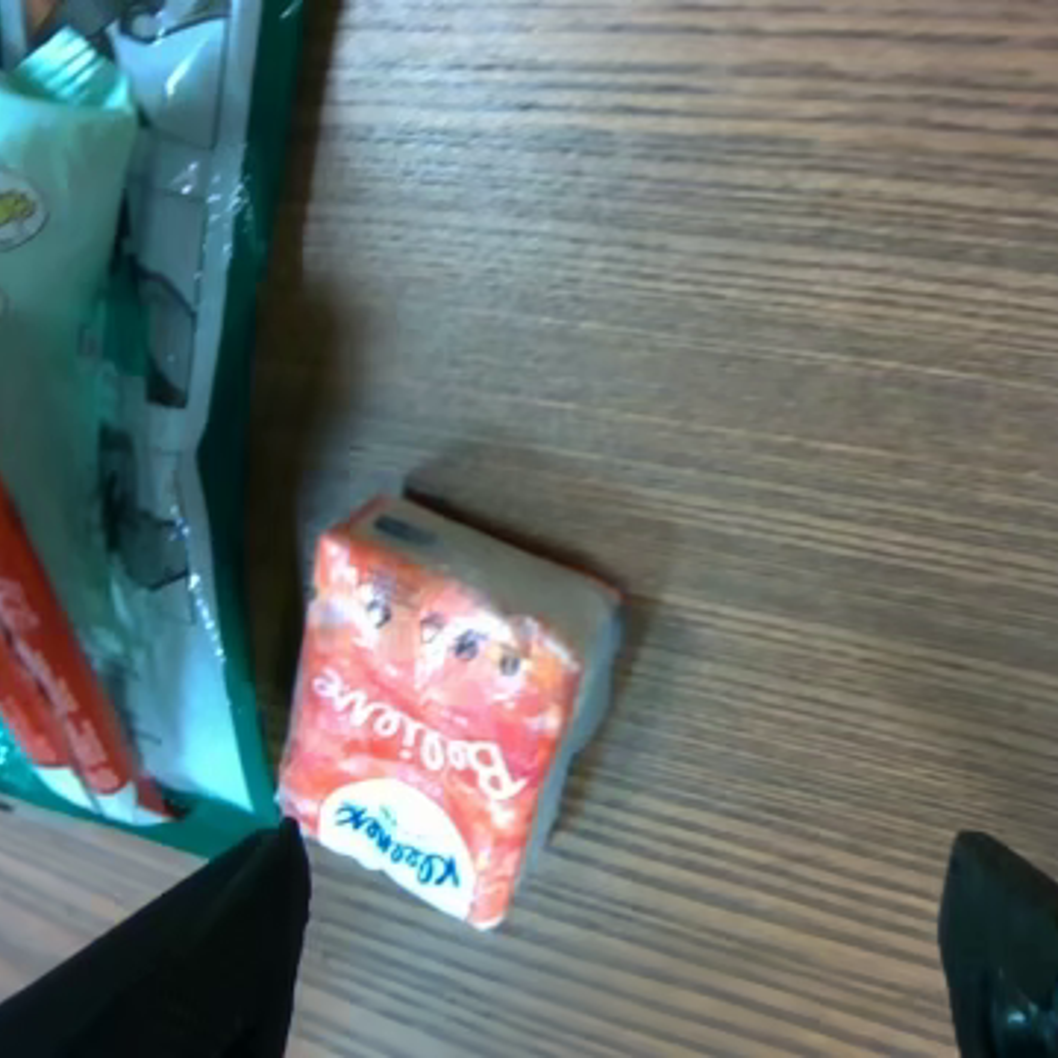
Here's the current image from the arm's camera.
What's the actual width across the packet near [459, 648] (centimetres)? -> approx. 5.4 cm
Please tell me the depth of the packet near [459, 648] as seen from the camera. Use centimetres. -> approx. 16.5 cm
